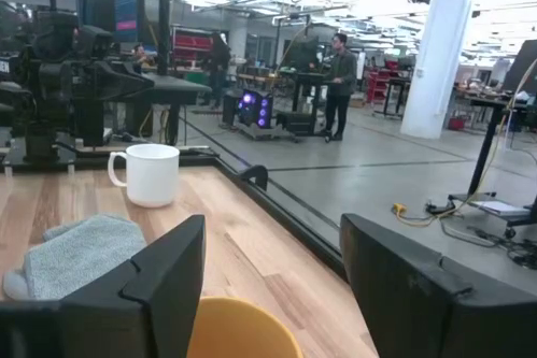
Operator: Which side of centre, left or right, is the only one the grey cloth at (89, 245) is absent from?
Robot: right
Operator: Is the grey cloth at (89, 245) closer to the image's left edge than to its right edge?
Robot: yes
